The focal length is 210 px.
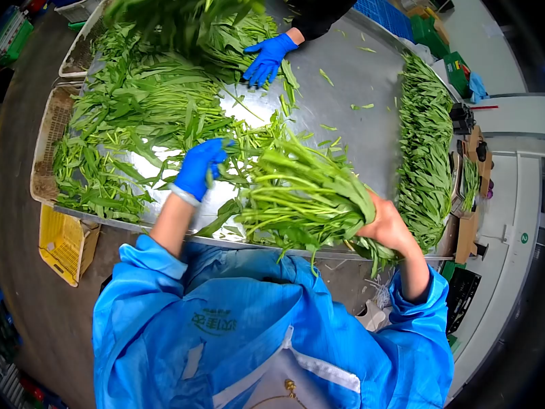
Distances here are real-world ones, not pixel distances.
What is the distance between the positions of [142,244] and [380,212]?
0.41 meters

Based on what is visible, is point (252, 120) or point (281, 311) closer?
point (281, 311)

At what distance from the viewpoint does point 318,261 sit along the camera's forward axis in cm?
162.8

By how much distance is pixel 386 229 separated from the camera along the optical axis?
312 millimetres

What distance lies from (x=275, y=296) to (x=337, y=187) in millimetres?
185

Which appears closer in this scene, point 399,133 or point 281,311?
point 281,311

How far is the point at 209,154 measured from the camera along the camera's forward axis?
0.36 meters

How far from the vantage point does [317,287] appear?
418mm

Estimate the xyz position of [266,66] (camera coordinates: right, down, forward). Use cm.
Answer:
(-0.9, -39.5, 50.5)

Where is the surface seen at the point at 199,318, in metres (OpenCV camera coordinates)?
(-0.086, 0.138, 0.215)

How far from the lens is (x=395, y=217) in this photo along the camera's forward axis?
1.023ft

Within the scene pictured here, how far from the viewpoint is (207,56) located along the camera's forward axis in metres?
0.43

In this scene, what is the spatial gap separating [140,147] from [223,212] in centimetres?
30.8

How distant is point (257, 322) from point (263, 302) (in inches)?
1.19

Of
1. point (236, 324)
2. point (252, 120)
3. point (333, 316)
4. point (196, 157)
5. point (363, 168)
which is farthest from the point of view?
point (363, 168)

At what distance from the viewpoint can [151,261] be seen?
29.3 centimetres

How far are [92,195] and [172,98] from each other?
35.6 cm

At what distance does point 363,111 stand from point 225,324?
30.88 inches

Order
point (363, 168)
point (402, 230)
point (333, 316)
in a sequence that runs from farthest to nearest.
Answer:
point (363, 168) → point (402, 230) → point (333, 316)

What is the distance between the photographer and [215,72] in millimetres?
495

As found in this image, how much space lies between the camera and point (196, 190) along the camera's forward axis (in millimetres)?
349

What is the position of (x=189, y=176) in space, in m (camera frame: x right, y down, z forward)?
(-0.143, -0.048, 0.342)

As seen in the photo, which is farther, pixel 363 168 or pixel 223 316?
pixel 363 168
